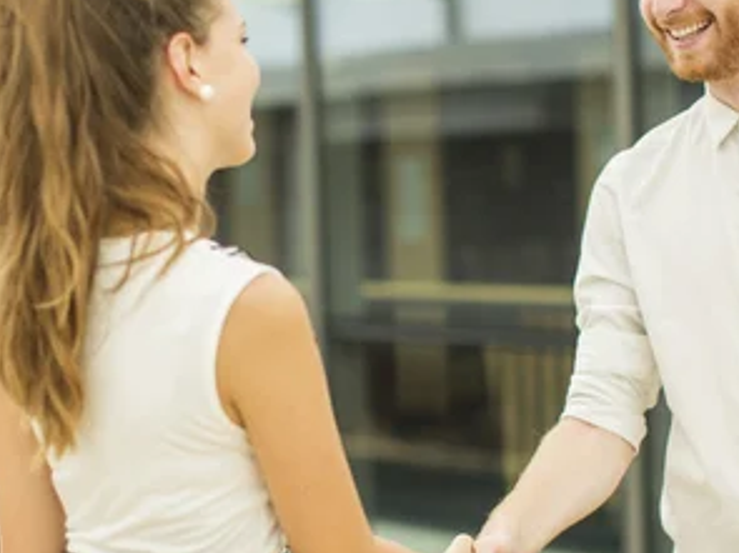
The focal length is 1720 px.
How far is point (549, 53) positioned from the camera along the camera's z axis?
18.8 ft

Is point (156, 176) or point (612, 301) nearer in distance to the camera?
point (156, 176)

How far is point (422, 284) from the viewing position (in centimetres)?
620

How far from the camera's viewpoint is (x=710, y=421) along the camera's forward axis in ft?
6.89

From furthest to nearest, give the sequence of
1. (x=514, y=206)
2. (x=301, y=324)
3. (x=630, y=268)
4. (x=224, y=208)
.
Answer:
(x=224, y=208), (x=514, y=206), (x=630, y=268), (x=301, y=324)

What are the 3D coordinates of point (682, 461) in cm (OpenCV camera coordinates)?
(39, 23, 214)

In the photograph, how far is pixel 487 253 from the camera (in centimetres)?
597

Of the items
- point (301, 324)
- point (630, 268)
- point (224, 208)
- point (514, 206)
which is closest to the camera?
point (301, 324)

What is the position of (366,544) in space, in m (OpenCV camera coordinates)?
(0.00, 0.25, 1.62)

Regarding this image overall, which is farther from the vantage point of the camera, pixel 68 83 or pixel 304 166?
pixel 304 166

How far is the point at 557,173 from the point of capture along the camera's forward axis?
5778mm

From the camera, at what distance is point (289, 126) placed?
21.8ft

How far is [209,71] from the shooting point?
1579 mm

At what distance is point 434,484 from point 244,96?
4.77m

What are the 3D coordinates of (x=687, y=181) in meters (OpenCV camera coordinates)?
(0.40, -0.12, 2.16)

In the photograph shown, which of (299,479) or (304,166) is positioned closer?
(299,479)

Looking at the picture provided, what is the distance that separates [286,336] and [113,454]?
0.63 ft

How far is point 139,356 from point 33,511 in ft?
0.77

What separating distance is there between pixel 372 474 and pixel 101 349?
16.5 ft

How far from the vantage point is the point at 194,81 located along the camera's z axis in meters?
1.57

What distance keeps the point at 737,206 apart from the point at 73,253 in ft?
3.10

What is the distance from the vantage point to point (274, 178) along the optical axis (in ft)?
22.2

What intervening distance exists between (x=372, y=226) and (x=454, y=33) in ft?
2.64
